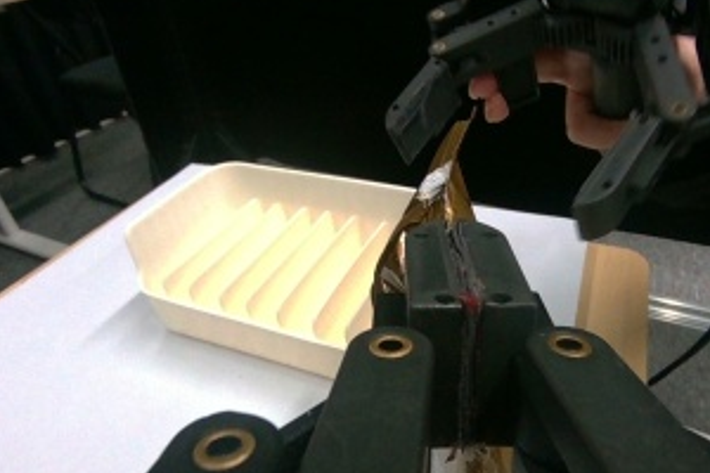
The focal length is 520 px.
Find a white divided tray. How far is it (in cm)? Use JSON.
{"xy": [256, 247], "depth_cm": 42.5}
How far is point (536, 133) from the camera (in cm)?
98.1
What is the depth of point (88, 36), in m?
2.347
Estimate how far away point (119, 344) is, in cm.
42.1
